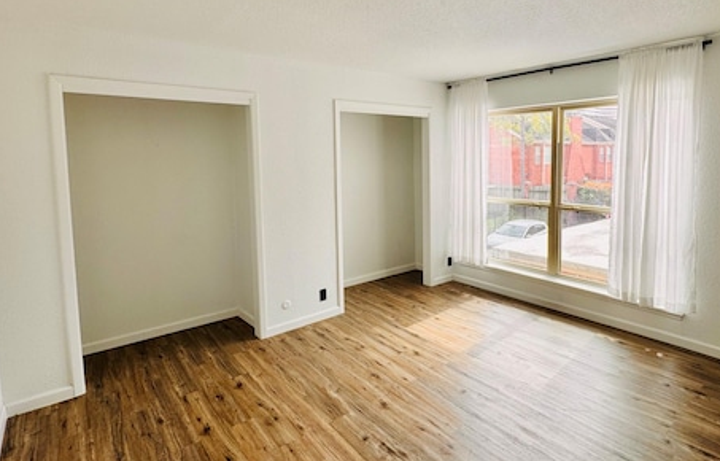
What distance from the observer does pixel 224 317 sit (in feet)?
15.6

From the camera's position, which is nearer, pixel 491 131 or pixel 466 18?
pixel 466 18

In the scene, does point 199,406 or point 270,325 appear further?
point 270,325

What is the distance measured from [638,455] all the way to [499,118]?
366 centimetres

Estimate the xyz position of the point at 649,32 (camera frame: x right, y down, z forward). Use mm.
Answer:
(2064, -1409, 3039)

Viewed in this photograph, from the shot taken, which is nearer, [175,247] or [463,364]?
[463,364]

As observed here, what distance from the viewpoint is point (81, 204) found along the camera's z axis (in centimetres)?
395

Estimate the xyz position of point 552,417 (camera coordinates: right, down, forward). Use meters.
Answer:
(1.19, 1.15, 2.64)

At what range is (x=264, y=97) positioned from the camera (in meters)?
3.95

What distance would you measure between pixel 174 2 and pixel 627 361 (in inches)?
152

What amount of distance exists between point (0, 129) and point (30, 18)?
2.25 feet

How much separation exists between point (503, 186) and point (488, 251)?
79cm

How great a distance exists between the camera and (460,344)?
12.4ft

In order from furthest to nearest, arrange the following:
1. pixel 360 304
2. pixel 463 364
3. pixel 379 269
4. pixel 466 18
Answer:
pixel 379 269
pixel 360 304
pixel 463 364
pixel 466 18

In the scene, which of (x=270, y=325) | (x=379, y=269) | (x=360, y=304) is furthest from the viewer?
(x=379, y=269)

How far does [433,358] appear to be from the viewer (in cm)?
355

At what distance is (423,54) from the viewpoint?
12.4 ft

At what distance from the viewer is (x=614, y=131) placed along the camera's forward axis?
3863mm

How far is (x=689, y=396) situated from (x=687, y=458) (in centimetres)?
73

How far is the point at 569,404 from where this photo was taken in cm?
276

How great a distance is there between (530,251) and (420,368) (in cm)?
216

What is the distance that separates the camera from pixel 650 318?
3.64 m

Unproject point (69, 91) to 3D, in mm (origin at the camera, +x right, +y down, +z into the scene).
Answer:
(-1833, -886, 3180)
